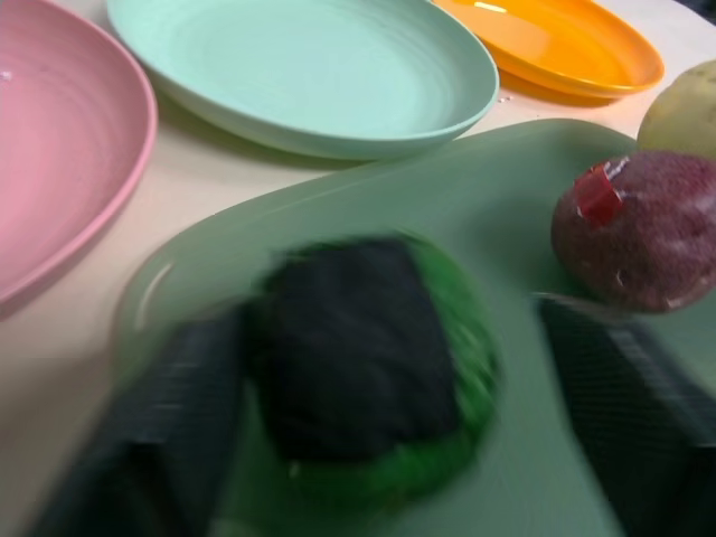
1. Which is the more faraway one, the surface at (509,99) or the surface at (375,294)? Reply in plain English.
The surface at (509,99), by depth.
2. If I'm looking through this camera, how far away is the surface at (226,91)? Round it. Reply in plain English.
Depth: 20cm.
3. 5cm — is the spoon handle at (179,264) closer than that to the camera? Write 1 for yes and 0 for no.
No spoon handle in view, so I can't say.
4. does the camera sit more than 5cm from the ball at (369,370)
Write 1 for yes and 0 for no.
1
